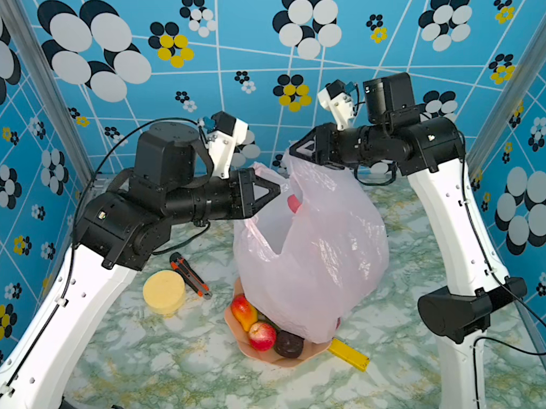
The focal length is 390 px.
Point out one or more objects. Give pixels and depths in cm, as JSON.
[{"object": "yellow rectangular block", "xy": [353, 357], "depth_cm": 86.7}]
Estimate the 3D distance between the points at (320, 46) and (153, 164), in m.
0.69
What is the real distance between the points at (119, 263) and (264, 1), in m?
0.72
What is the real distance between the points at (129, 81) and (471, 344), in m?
0.95
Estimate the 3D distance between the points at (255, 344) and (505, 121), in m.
0.89
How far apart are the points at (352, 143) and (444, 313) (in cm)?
28.6
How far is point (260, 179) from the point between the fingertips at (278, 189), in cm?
4.4
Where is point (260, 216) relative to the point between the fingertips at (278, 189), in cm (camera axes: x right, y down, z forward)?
-2.7, 4.2, -2.2
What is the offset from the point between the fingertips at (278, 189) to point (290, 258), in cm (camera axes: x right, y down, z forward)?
1.9, 10.6, 0.7
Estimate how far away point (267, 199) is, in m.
0.58
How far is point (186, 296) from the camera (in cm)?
96.9
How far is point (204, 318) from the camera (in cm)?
93.7
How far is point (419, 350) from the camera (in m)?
0.89
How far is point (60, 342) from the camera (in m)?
0.39
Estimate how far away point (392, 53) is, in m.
0.96
